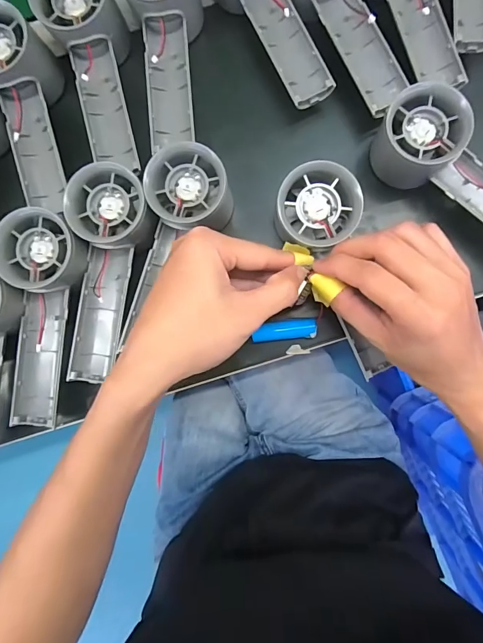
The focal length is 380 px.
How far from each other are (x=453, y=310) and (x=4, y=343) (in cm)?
31.3

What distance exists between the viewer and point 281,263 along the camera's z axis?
0.246m

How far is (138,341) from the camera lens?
0.722 feet

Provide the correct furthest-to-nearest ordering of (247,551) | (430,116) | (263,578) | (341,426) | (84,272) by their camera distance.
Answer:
(341,426) → (247,551) → (263,578) → (84,272) → (430,116)

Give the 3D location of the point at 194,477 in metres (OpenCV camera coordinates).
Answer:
(-0.053, 0.178, 0.460)

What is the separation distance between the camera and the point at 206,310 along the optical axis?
0.700ft

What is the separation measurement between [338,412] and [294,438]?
6.2 cm

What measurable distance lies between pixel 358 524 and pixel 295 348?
0.681 feet

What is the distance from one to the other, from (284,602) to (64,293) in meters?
0.293

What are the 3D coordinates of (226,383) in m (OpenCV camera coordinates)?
(-0.018, 0.078, 0.502)

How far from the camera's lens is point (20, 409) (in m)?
0.303

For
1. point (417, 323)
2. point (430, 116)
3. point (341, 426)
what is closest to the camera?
point (417, 323)

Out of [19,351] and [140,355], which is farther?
[19,351]

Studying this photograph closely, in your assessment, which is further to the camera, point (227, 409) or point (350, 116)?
point (227, 409)

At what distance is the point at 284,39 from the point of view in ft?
0.928

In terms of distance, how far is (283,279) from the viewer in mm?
232

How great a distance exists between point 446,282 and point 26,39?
337 millimetres

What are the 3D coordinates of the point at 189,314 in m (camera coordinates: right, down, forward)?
(-0.029, -0.005, 0.214)

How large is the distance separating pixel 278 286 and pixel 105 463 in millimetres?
142

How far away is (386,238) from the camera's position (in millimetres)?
223

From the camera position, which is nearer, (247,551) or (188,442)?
(247,551)

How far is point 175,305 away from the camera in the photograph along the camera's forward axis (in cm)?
21.5

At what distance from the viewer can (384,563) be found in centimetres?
34.5
